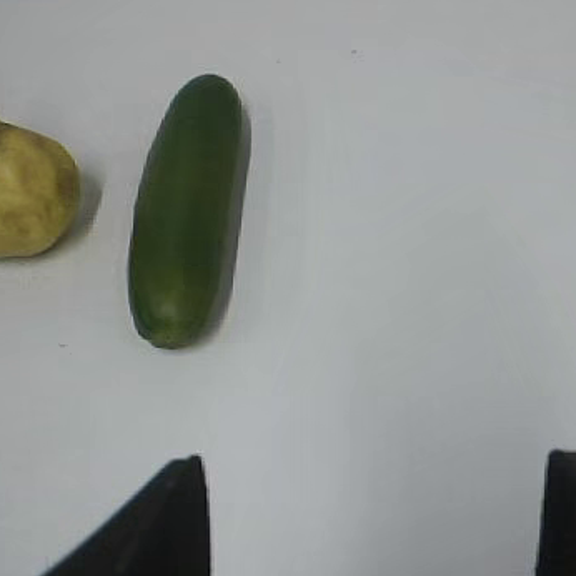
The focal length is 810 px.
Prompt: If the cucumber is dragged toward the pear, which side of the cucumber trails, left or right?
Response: right

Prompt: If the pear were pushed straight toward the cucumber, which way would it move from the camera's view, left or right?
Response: right

